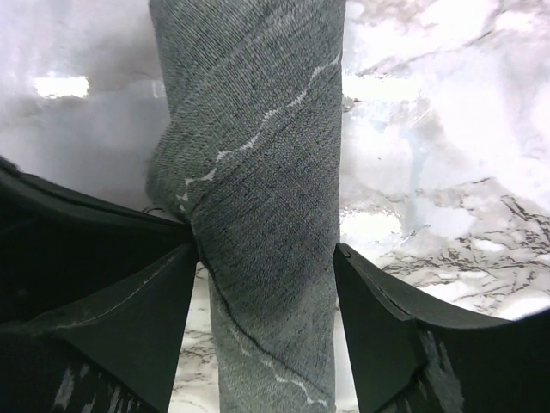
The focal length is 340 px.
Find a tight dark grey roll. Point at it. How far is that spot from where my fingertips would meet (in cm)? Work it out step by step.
Where the fingertips would meet: at (263, 253), depth ≈ 14.9 cm
Tight dark grey roll: at (245, 163), depth ≈ 12.2 cm
Ahead = object depth - fingertip depth = 12.2 - 14.9 = -2.7 cm
Right of the fingertips ≈ -0.5 cm
Down from the fingertips ≈ -3.6 cm
Total distance = √(ahead² + right² + down²) = √((-2.7)² + (-0.5)² + (-3.6)²) = 4.5 cm
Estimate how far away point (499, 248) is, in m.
0.182
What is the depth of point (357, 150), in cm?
16.5
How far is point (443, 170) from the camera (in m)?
0.169
